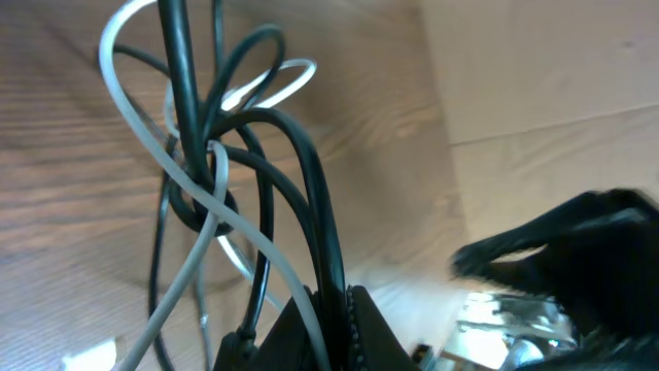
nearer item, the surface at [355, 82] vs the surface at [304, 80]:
surface at [304, 80]
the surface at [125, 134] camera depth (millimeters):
281
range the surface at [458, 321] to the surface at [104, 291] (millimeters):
753
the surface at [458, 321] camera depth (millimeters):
789
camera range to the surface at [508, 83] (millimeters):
744
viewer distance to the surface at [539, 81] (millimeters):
706
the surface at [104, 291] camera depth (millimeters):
258
